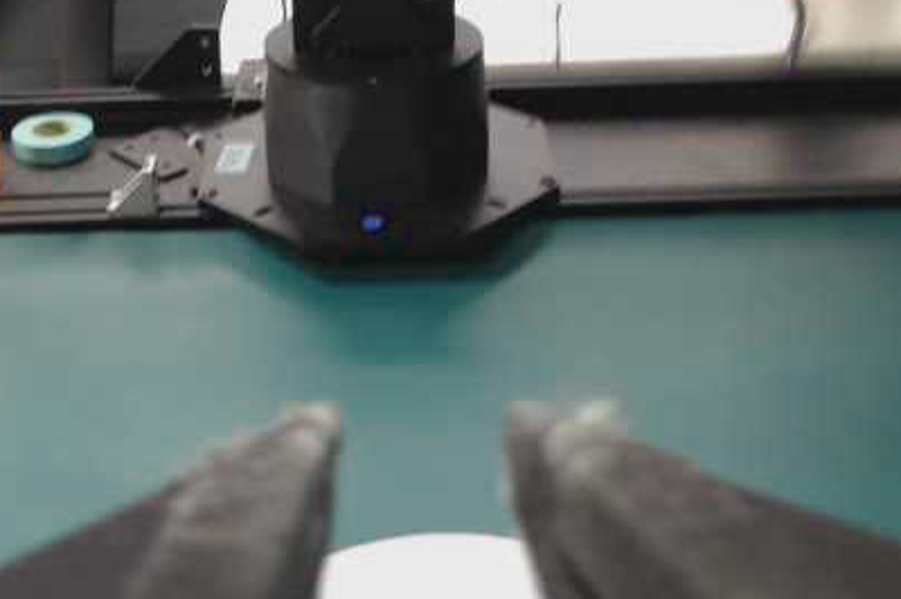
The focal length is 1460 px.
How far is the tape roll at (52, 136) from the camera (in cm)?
84.7
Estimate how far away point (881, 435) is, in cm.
63.3
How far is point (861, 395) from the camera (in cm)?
65.7
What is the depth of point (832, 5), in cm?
111.1
